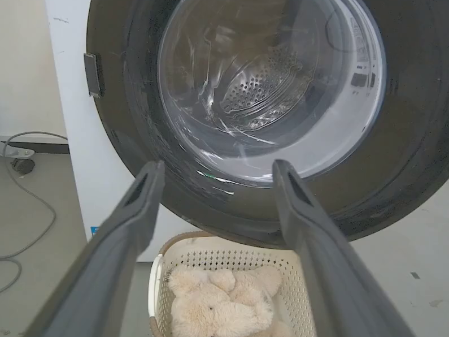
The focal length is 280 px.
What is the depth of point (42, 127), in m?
0.999
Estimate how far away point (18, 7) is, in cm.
79.8
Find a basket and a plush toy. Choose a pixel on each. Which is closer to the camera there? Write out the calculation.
Basket: at (201, 250), depth ~ 58.3 cm
Plush toy: at (214, 321), depth ~ 43.4 cm
Comparison: 43.4 < 58.3
Answer: plush toy
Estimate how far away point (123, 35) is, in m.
0.375
